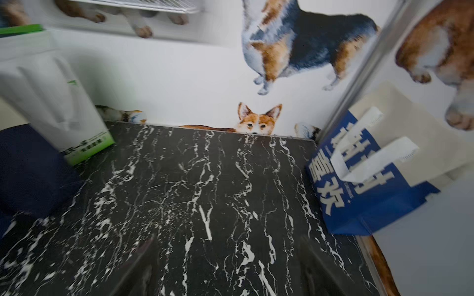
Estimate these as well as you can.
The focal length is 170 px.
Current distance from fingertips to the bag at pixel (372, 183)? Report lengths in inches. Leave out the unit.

13.1

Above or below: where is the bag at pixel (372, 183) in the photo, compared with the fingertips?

above

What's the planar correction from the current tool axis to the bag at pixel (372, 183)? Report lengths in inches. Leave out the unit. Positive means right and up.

10.2, -3.8

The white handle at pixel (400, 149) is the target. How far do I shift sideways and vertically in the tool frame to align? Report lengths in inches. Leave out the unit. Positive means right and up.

11.0, -1.3

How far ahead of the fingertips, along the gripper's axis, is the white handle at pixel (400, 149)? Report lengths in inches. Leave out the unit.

7.2

